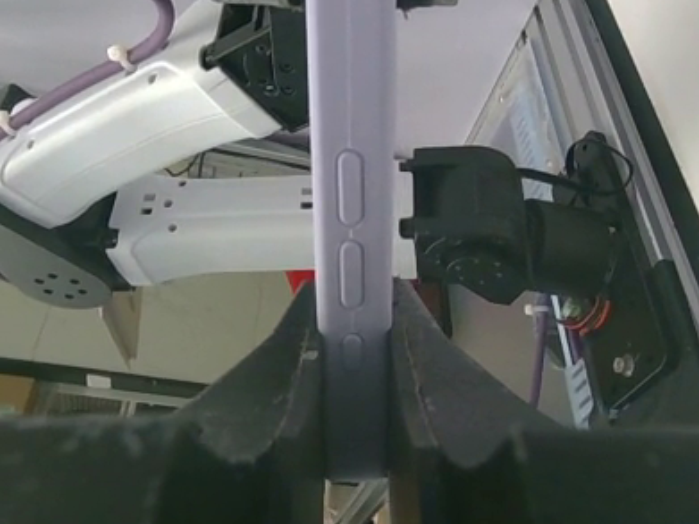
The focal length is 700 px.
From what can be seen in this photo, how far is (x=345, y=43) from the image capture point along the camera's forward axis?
0.296ft

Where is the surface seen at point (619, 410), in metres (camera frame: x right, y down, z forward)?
(0.171, 0.093, 0.443)

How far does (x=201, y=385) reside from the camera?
277.2 centimetres

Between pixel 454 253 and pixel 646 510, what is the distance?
15.29 inches

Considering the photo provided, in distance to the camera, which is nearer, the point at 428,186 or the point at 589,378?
the point at 428,186

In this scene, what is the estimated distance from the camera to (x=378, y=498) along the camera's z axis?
90.5 cm

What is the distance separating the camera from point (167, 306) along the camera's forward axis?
9.449 feet

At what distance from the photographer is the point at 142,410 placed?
272.7cm

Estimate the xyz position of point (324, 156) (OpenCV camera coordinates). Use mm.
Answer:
(-3, -15, 97)

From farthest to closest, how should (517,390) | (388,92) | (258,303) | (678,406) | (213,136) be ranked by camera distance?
(258,303)
(517,390)
(678,406)
(213,136)
(388,92)

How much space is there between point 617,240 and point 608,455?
0.453 metres

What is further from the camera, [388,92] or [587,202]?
[587,202]

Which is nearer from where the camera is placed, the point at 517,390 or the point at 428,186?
the point at 428,186

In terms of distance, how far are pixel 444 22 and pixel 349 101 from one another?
2.098 ft

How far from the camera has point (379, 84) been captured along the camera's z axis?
9.3cm

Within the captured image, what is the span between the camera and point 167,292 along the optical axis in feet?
9.560

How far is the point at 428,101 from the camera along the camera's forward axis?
2.558 ft

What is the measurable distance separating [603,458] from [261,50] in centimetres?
27.1

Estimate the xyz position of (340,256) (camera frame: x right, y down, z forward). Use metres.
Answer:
(-0.001, -0.001, 0.103)

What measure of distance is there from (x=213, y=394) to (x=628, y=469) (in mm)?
63

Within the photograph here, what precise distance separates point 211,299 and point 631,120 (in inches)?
102.05

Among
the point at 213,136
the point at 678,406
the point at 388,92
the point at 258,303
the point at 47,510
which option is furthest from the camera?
the point at 258,303

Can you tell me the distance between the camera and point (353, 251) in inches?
4.04
